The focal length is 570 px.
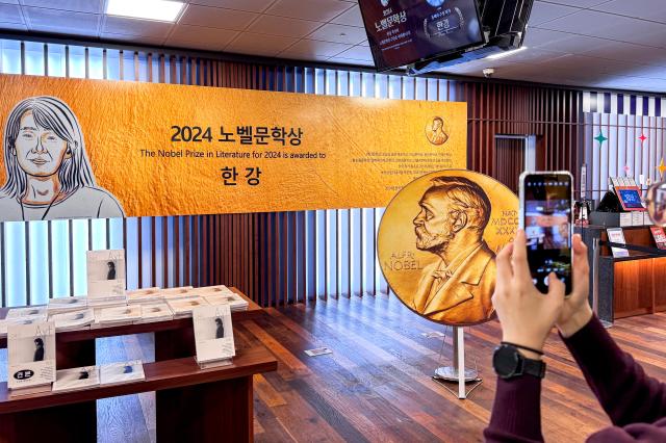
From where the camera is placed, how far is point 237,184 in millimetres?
6254

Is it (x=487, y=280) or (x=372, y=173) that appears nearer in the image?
(x=487, y=280)

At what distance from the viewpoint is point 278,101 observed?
6.39 metres

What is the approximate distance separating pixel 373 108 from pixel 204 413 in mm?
4795

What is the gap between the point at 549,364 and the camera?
15.1ft

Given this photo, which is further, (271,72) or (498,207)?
(271,72)

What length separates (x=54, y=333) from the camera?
235 centimetres

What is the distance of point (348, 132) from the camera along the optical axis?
6785mm

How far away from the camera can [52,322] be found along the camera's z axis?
7.76 ft

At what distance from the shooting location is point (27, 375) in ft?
7.50

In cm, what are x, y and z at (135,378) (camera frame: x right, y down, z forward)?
(-85, 68, 245)

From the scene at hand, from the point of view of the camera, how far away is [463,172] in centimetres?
377

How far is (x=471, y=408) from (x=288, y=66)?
4503mm

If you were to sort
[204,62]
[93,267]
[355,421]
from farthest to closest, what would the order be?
[204,62]
[355,421]
[93,267]

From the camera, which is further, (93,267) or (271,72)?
(271,72)

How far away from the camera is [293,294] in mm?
7051

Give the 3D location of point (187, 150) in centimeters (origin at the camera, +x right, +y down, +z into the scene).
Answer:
(-153, -75, 598)

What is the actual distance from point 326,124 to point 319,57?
762 millimetres

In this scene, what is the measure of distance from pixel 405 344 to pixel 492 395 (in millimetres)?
1365

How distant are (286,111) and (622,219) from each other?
3.94 m

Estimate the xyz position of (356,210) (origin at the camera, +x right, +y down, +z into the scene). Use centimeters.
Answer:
(31, -14, 745)

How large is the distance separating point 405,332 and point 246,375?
10.7 ft

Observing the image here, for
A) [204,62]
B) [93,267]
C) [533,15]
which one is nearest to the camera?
[93,267]
